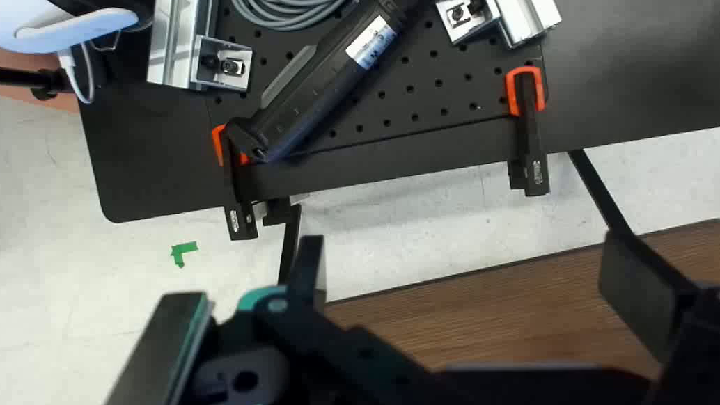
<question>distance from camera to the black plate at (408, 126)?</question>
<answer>about 46.9 cm</answer>
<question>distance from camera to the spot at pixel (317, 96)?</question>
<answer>about 44.4 cm</answer>
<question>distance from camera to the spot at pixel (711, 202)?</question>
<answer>about 115.5 cm</answer>
